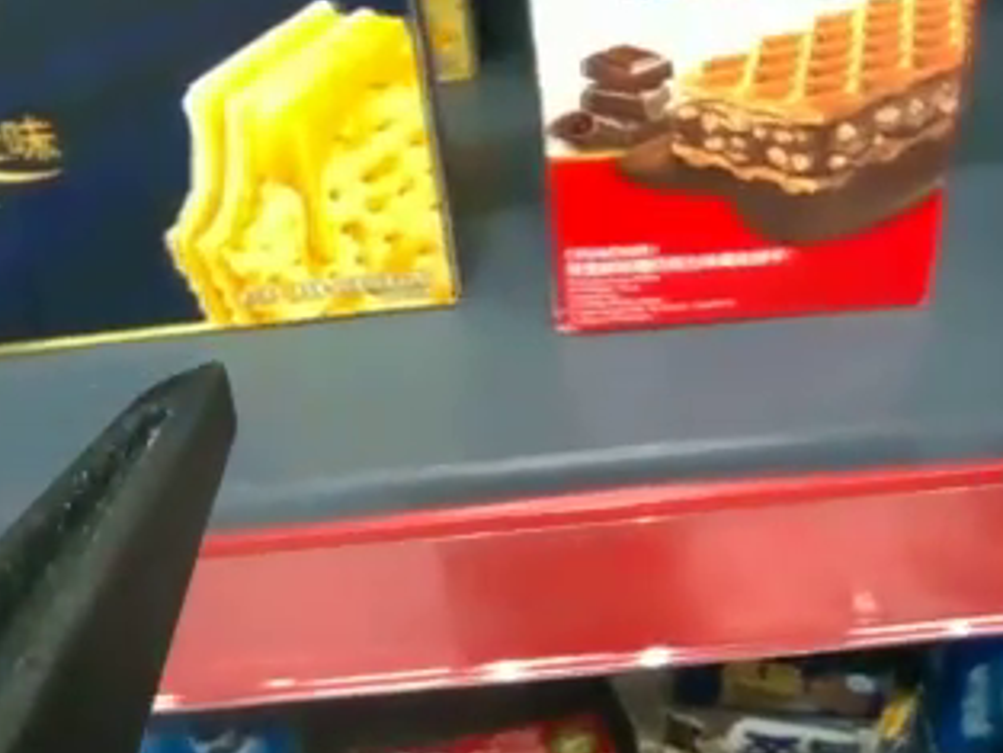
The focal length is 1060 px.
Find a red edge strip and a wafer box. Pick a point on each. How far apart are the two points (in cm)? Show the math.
Red edge strip: pixel (690, 571), depth ≈ 23.7 cm
Wafer box: pixel (754, 11), depth ≈ 22.2 cm
Difference in the image plane ≈ 12.0 cm
Depth difference = 23.7 − 22.2 = 1.5 cm
Straight-line distance = √(difference in the image plane² + depth difference²) = √(12.0² + 1.5²) = 12.1 cm
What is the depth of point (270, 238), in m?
0.276
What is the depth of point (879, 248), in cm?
26.5
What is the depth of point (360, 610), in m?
0.238
